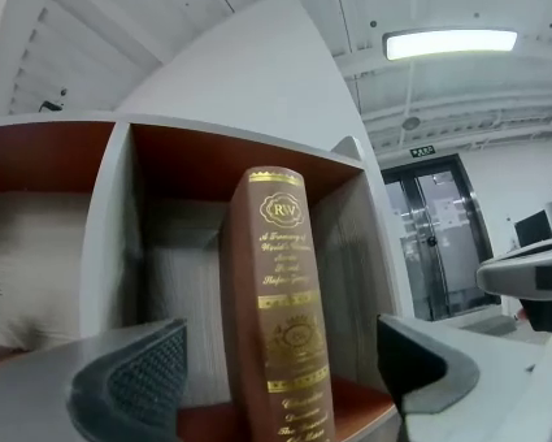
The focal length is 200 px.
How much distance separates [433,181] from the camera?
2.45m

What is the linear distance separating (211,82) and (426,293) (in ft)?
10.66

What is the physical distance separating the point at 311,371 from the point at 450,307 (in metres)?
3.30

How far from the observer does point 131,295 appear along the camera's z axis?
0.15m

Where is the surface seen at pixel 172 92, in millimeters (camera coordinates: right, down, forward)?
(-557, -685, 873)

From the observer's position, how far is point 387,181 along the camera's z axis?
9.034 ft

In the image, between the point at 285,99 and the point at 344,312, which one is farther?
the point at 285,99

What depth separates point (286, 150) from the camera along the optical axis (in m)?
0.18

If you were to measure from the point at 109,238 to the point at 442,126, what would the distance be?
3390 mm

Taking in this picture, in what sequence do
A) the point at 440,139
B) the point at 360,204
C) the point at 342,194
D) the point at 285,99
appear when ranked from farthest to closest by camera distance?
the point at 440,139, the point at 285,99, the point at 342,194, the point at 360,204

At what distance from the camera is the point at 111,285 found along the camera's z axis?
0.344ft

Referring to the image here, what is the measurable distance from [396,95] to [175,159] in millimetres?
2403

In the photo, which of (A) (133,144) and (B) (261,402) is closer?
(B) (261,402)

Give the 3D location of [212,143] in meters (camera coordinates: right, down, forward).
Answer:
(-0.055, -0.067, 0.160)

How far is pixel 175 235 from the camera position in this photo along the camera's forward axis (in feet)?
0.75

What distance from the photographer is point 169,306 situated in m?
0.20

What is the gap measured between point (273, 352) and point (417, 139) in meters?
3.33

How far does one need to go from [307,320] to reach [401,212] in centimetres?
309.0

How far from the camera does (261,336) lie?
97mm

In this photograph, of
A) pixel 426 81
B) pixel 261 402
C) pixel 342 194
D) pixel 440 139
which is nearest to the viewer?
pixel 261 402

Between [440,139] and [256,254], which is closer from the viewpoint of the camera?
[256,254]

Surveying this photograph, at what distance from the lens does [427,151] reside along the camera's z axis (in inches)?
76.90

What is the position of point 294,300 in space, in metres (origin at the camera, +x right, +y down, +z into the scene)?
(0.010, 0.046, 0.106)
